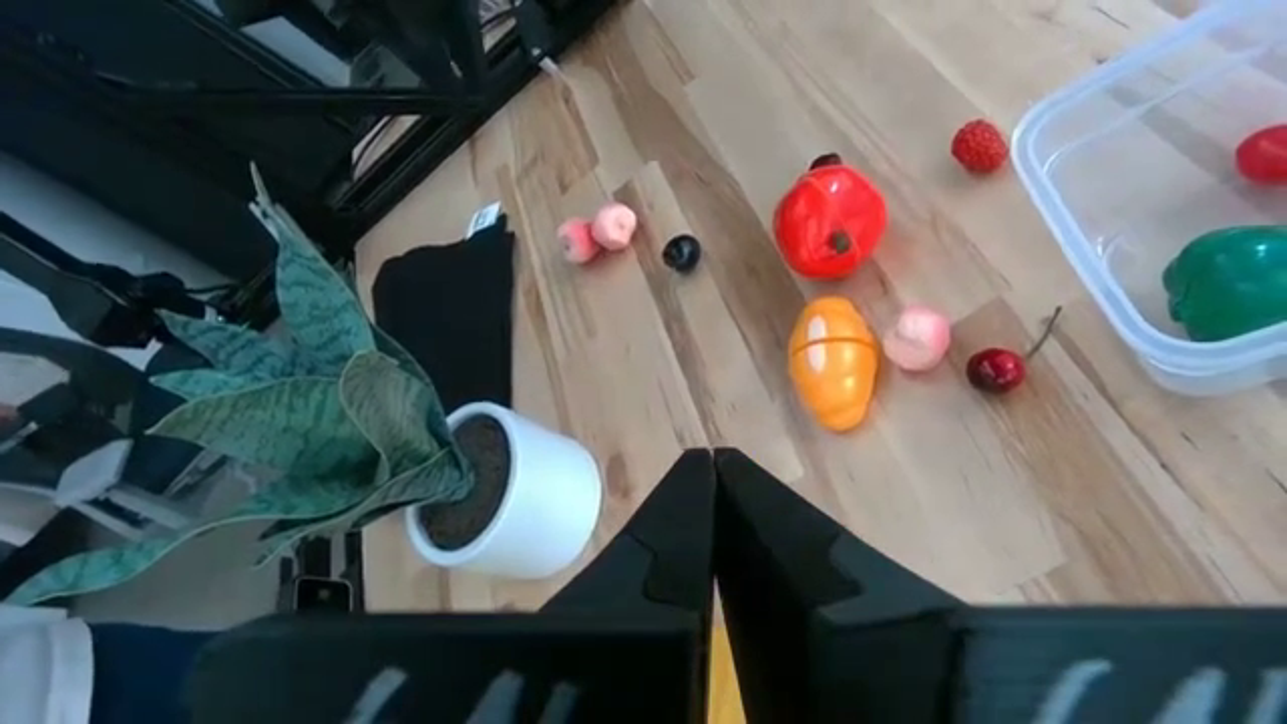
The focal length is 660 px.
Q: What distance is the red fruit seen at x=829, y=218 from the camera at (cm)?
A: 34.2 centimetres
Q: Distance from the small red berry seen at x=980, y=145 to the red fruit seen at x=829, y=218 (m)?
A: 0.086 metres
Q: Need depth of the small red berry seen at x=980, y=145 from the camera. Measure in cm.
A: 33.7 centimetres
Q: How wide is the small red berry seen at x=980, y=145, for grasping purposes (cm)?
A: 2.9 centimetres
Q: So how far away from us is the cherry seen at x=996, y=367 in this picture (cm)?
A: 29.2 centimetres
